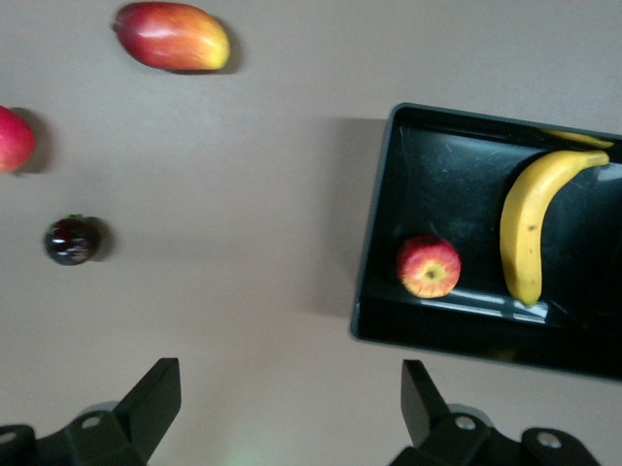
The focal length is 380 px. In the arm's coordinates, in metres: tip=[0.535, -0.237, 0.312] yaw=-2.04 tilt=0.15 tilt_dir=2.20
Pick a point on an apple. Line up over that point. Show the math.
Apple: at (428, 266)
Where the gripper would land: (323, 230)
Gap right in the picture ≈ 0.116 m
Gap up in the picture ≈ -0.028 m
Picture right, in the arm's axes = (cos(yaw), sin(yaw)) = (cos(-2.04), sin(-2.04)) = (-0.452, -0.892)
Picture up, in the arm's axes = (-sin(yaw), cos(yaw)) = (0.892, -0.452)
Move = gap right * picture right + gap up * picture up = 0.116 * (-0.452, -0.892) + (-0.028) * (0.892, -0.452) = (-0.077, -0.091) m
New position = tip + move = (0.535, -0.237) + (-0.077, -0.091) = (0.458, -0.328) m
Distance to move = sqrt((-0.077)^2 + (-0.091)^2) = 0.119 m
Lined up before moving (within 0.02 m)? 0.119 >= 0.02, so no
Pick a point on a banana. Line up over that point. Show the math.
Banana: at (529, 218)
Where the gripper would land: (323, 230)
Gap right in the picture ≈ 0.227 m
Gap up in the picture ≈ 0.021 m
Picture right, in the arm's axes = (cos(yaw), sin(yaw)) = (cos(-2.04), sin(-2.04)) = (-0.452, -0.892)
Picture up, in the arm's axes = (-sin(yaw), cos(yaw)) = (0.892, -0.452)
Move = gap right * picture right + gap up * picture up = 0.227 * (-0.452, -0.892) + 0.021 * (0.892, -0.452) = (-0.084, -0.212) m
New position = tip + move = (0.535, -0.237) + (-0.084, -0.212) = (0.451, -0.449) m
Distance to move = sqrt((-0.084)^2 + (-0.212)^2) = 0.228 m
Lined up before moving (within 0.02 m)? 0.228 >= 0.02, so no
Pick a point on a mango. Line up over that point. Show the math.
Mango: at (172, 36)
Where the gripper would land: (323, 230)
Gap right in the picture ≈ -0.147 m
Gap up in the picture ≈ 0.213 m
Picture right, in the arm's axes = (cos(yaw), sin(yaw)) = (cos(-2.04), sin(-2.04)) = (-0.452, -0.892)
Picture up, in the arm's axes = (-sin(yaw), cos(yaw)) = (0.892, -0.452)
Move = gap right * picture right + gap up * picture up = -0.147 * (-0.452, -0.892) + 0.213 * (0.892, -0.452) = (0.256, 0.035) m
New position = tip + move = (0.535, -0.237) + (0.256, 0.035) = (0.791, -0.202) m
Distance to move = sqrt(0.256^2 + 0.035^2) = 0.258 m
Lined up before moving (within 0.02 m)? 0.258 >= 0.02, so no
